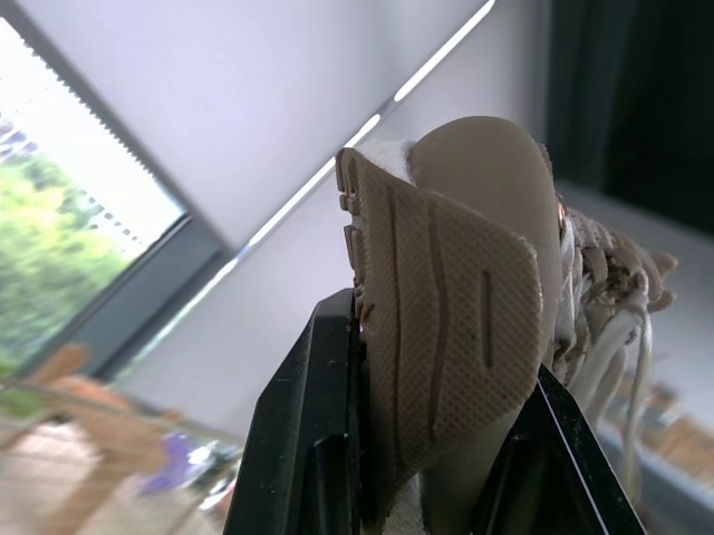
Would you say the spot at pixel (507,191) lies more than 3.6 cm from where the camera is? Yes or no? yes
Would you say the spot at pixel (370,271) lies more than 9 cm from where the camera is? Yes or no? no
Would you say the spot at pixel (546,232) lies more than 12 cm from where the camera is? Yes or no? no
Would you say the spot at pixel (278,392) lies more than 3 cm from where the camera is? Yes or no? yes
